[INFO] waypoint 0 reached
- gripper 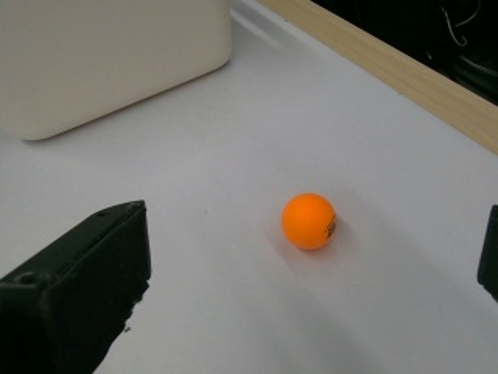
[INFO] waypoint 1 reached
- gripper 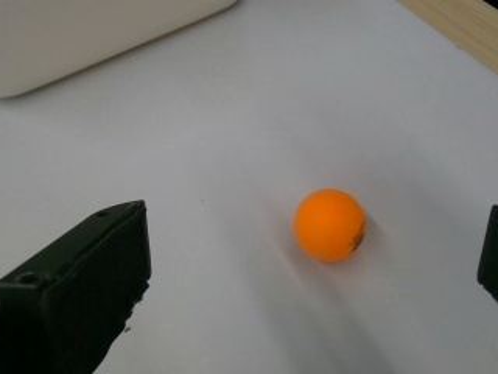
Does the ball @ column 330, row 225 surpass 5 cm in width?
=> No.
